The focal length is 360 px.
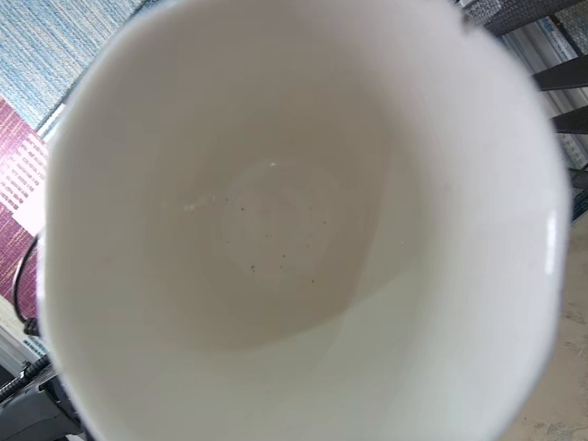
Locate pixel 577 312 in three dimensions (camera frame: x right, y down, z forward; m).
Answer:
(0.372, 0.114, 0.472)

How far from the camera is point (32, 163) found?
616 mm

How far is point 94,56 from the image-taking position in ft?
1.923

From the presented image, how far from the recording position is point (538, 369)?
53 mm

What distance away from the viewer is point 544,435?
15.48 inches

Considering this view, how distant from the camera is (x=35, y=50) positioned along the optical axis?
581 mm

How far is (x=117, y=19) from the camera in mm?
576

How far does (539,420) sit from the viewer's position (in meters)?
0.409

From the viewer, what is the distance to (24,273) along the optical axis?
0.654 m

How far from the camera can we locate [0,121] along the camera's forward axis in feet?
1.971
